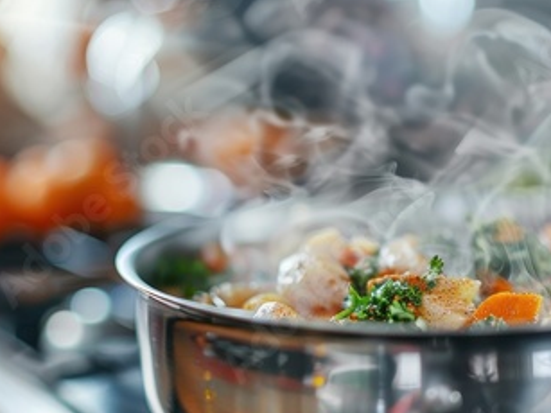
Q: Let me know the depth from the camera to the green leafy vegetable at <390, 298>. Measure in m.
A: 0.524 m
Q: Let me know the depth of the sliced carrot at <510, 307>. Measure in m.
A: 0.522 m
